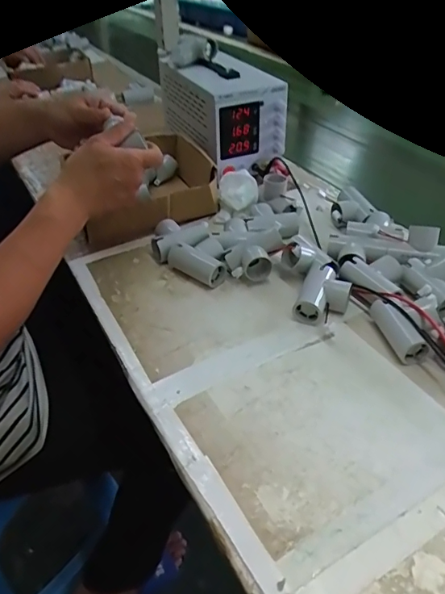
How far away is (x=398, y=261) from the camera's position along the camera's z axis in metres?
0.566

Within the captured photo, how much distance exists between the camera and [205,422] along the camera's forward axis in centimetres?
43.7

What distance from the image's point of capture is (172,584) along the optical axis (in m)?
1.005

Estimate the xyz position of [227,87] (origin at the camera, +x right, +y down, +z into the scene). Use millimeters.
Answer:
(8, -321, 728)

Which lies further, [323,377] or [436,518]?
[323,377]

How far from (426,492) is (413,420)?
0.212 ft

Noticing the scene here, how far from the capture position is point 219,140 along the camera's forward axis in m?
0.744

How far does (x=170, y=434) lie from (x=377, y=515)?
184mm

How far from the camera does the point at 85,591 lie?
90.8 centimetres

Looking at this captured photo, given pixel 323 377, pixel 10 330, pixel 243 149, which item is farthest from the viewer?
pixel 243 149

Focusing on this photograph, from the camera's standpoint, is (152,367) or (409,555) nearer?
(409,555)

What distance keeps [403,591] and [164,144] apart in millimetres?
705

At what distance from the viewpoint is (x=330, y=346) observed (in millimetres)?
509

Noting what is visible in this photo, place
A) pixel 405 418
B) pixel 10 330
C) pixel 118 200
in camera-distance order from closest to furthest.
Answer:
pixel 405 418 < pixel 10 330 < pixel 118 200

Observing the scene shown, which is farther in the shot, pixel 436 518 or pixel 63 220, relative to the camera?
pixel 63 220

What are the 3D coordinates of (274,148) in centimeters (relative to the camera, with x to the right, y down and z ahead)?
(8.7, -24.7, 79.2)

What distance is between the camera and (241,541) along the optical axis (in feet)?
1.166

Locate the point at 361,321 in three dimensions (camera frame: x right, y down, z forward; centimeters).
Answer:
(15.8, 2.8, 53.9)

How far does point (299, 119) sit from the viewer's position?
57.79 inches

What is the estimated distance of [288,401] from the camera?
0.455m

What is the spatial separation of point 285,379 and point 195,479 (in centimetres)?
13.6

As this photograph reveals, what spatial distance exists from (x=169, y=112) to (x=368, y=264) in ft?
1.748

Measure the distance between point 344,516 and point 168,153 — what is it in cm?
64.5
